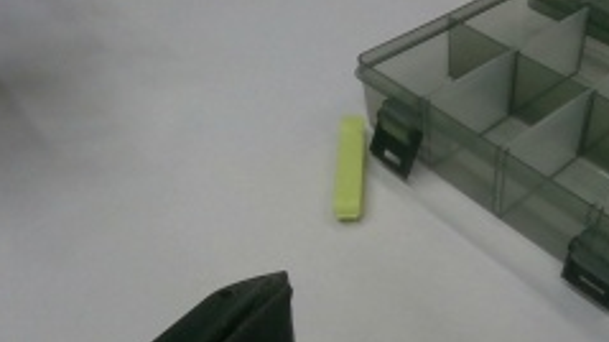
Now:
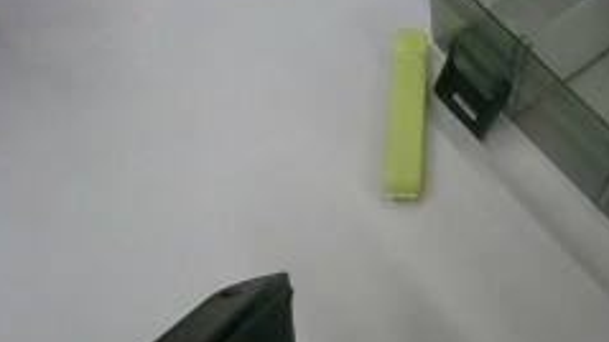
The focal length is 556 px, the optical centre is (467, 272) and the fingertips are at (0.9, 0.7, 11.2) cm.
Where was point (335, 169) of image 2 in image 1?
[296, 208]
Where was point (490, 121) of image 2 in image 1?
[410, 161]
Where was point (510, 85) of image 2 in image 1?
[421, 133]
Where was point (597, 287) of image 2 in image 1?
[499, 266]
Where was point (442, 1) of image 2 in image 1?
[371, 88]
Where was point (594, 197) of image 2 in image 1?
[491, 206]
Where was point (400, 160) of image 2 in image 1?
[345, 192]
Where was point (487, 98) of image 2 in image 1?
[405, 144]
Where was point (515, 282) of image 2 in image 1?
[436, 268]
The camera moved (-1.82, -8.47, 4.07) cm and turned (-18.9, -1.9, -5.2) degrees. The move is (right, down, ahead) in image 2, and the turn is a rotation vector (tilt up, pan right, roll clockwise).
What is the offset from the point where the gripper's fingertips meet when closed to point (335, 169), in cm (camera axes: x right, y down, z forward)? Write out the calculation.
Match in image 1: (296, 208)
Lens distortion: small
With the camera's turn undone = (296, 208) rotated by (18.9, 1.9, 5.2) degrees = (315, -8)
Shift in y = -8 - 169 = -177 px
Pixels from centre = -8 - 272 = -280 px
Depth = (focal length * move down - pixels from centre * move ahead) / shift = (556 * (-8.47) - (-280) * 4.07) / (-177) = (-4709.32 - (-1139.6)) / (-177) = -3569.72 / (-177) = 20.2 cm
Right of the camera = (x - centre x) * depth / focal length = (335 - 467) * 20.2 / 556 = -4.8 cm
Down from the camera = (y - centre y) * depth / focal length = (169 - 272) * 20.2 / 556 = -3.7 cm
Offset = (right, down, depth) - fingertips = (-4.8, -3.7, 20.2) - (0.9, 0.7, 11.2) = (-5.7, -4.4, 9.0) cm
Between the fingers? no
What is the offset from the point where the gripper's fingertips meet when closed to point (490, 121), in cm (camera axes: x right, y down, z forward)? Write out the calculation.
Match in image 1: (410, 161)
Lens distortion: small
With the camera's turn undone = (410, 161) rotated by (18.9, 1.9, 5.2) degrees = (443, -55)
Shift in y = -55 - 121 = -176 px
Pixels from centre = -55 - 272 = -327 px
Depth = (focal length * move down - pixels from centre * move ahead) / shift = (556 * (-8.47) - (-327) * 4.07) / (-176) = (-4709.32 - (-1330.89)) / (-176) = -3378.43 / (-176) = 19.2 cm
Right of the camera = (x - centre x) * depth / focal length = (490 - 467) * 19.2 / 556 = 0.8 cm
Down from the camera = (y - centre y) * depth / focal length = (121 - 272) * 19.2 / 556 = -5.2 cm
Offset = (right, down, depth) - fingertips = (0.8, -5.2, 19.2) - (0.9, 0.7, 11.2) = (-0.1, -5.9, 8.0) cm
Between the fingers? no
